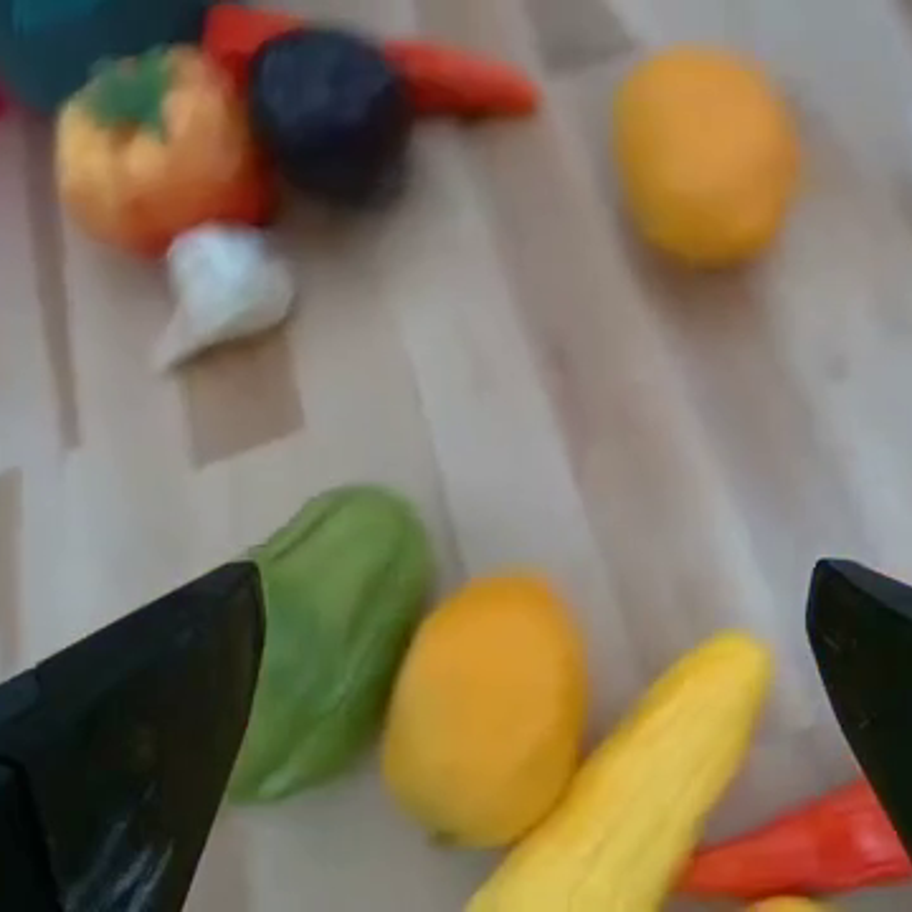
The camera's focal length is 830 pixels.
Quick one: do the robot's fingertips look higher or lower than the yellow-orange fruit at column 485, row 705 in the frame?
Higher

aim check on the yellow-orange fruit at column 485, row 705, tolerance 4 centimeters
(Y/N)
N

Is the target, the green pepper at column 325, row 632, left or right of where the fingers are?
Left

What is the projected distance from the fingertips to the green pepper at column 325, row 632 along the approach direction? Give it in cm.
Roughly 10.2 centimeters

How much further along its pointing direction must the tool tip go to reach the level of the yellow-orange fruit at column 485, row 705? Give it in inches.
Roughly 3.2 inches

